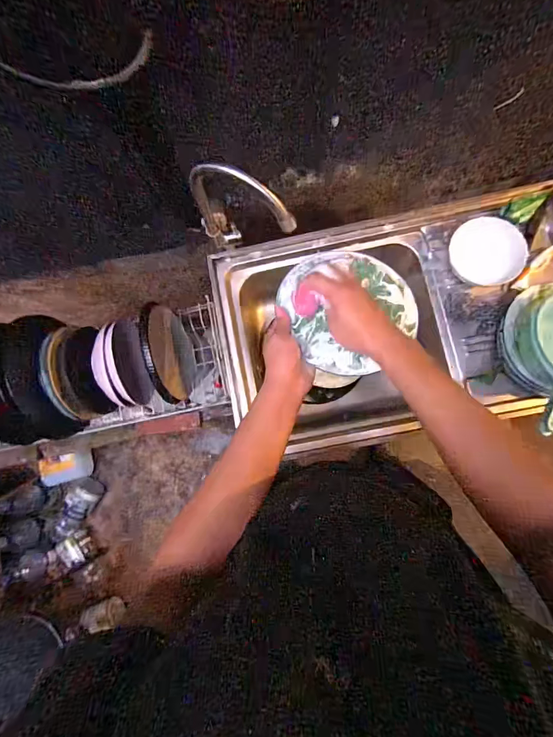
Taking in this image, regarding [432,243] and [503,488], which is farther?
[432,243]

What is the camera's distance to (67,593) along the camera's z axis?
138.0cm

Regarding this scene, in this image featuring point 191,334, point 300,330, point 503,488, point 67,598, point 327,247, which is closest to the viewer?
point 503,488

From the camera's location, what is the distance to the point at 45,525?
1.408 metres

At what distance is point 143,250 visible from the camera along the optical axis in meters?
0.993

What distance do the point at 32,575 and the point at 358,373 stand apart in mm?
1520

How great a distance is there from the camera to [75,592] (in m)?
1.398

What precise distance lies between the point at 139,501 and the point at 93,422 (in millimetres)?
784

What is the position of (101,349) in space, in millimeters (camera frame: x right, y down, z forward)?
(-359, -40, 751)

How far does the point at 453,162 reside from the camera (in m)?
0.755

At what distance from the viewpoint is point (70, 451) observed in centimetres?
144.9

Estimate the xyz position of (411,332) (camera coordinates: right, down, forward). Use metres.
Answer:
(0.204, -0.054, 0.553)

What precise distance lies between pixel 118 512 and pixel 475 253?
154.0 cm

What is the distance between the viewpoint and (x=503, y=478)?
0.379 metres

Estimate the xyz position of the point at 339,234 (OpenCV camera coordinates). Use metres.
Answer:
(0.140, -0.299, 0.820)

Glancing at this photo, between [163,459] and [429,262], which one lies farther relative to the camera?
[163,459]

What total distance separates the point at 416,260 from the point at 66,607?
1664mm

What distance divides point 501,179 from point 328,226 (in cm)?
39.2

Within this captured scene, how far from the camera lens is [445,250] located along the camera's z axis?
786 millimetres

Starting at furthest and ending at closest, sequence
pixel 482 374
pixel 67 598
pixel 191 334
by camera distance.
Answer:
pixel 67 598 > pixel 191 334 > pixel 482 374

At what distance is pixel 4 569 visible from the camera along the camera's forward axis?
128.8 centimetres

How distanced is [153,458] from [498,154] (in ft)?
4.788
